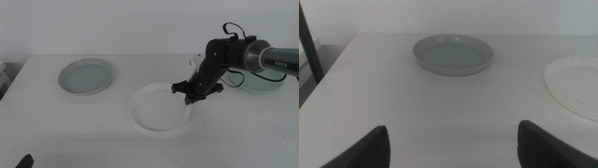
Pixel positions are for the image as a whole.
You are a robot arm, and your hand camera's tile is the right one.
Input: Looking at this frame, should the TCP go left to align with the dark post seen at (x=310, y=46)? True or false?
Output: True
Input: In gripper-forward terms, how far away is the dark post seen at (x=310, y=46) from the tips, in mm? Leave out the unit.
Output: 285
